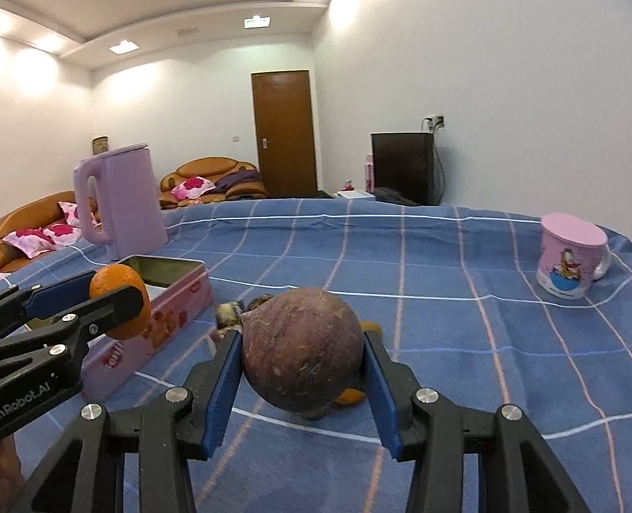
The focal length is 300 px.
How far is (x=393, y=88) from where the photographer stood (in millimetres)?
1938

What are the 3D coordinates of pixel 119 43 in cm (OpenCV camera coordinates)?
(-261.4, -294.6, 258.7)

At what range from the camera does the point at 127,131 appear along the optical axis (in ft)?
11.675

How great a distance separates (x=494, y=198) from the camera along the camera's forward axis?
1.222 meters

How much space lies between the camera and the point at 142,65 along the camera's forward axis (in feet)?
10.719

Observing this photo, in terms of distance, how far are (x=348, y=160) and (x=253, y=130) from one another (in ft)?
5.653

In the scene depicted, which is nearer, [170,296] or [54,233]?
[170,296]

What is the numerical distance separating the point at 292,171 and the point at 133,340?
14.474 ft

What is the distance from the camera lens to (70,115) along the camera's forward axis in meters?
2.699

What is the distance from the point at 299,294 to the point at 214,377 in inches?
1.67

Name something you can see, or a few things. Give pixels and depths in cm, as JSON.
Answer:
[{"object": "purple-brown round fruit", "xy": [302, 353], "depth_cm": 9.2}]

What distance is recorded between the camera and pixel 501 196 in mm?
1170

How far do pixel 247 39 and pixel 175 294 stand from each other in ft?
15.547

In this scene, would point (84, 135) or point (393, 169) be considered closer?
point (393, 169)

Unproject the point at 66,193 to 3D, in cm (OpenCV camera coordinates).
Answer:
(-285.5, -74.3, 248.0)

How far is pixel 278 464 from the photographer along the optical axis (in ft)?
0.472

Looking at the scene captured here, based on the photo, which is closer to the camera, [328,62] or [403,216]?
[403,216]

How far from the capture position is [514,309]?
265 mm
